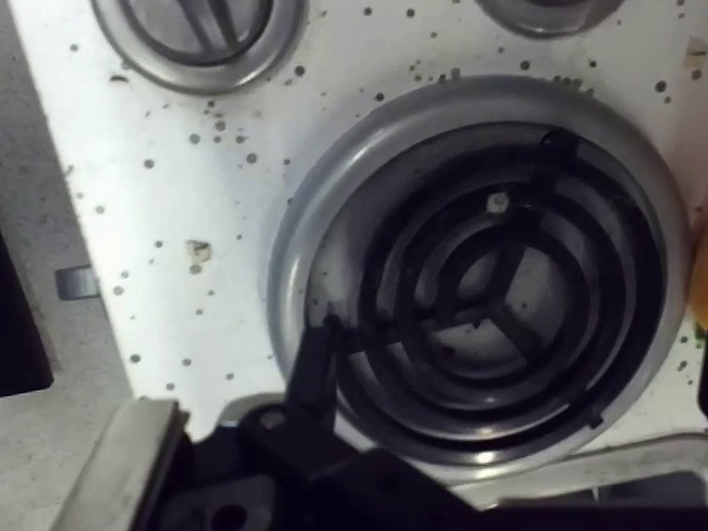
Query: Give me the direct distance from the spot at (597, 20) to the spot at (441, 12). Report lengths in millimeters. A rough figure will do.
Result: 45 mm
Query: Give me the direct distance from the spot at (49, 259) to the spot at (441, 297). Report lengths in millimeters. A rough figure will do.
Result: 719 mm
Query: Give me the direct distance from the spot at (478, 173) to the spot at (300, 111). Report lengths in millimeters. A rough figure will do.
Result: 55 mm
Query: What's the distance to the spot at (605, 121) from the camera position in millimeters? A rough figure will do.
Result: 198 mm
Query: Tell me how far into the scene the spot at (49, 259) sits, measured from the camera. Report lengths in millimeters. A rough figure will do.
Result: 821 mm
Query: Give the depth of the spot at (300, 111) relative to the camera. Report lengths in millimeters. A rough figure will do.
Result: 200 mm
Query: The spot at (441, 297): more than 300 mm from the lens or not? (yes/no)
Result: no
Query: What distance separates the spot at (597, 20) from the camera in millimeters? A rough figure will do.
Result: 193 mm
